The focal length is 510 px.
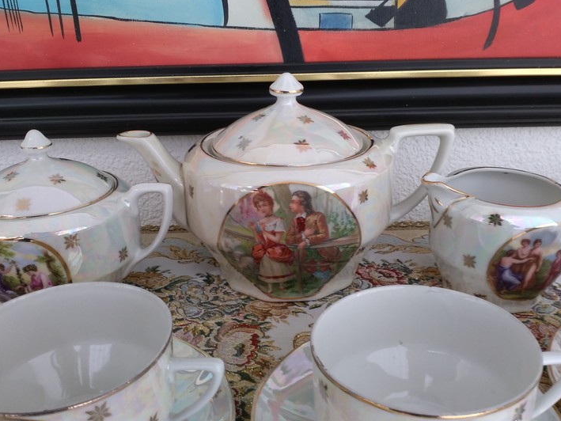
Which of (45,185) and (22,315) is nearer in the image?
(22,315)

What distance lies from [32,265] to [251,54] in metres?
0.30

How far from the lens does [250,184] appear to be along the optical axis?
0.42m

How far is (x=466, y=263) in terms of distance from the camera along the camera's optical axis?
1.43ft

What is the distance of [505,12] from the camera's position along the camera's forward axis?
21.2 inches

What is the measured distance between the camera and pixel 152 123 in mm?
577

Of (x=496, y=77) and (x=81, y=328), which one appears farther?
(x=496, y=77)

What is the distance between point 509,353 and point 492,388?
0.11 feet

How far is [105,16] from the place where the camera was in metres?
0.54

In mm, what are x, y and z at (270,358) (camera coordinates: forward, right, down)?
(408, -8, 118)

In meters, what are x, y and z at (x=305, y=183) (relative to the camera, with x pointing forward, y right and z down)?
(0.42, 0.02, -0.02)

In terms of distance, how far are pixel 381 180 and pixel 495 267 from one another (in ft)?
0.39

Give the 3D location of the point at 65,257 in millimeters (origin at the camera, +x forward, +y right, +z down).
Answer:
(426, -178, 39)

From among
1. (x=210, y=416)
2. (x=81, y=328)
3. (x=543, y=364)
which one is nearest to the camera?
(x=543, y=364)

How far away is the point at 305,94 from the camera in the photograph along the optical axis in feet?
1.86

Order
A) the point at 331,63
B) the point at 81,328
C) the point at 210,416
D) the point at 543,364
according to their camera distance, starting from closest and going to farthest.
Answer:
the point at 543,364, the point at 210,416, the point at 81,328, the point at 331,63

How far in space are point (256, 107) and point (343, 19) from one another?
0.13 metres

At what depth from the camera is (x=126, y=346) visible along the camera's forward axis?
0.39m

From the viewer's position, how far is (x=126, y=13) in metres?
0.54

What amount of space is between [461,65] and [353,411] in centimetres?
42

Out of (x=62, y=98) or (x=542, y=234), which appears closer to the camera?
(x=542, y=234)

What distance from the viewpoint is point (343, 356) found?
0.38 m

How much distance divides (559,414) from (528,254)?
135 mm
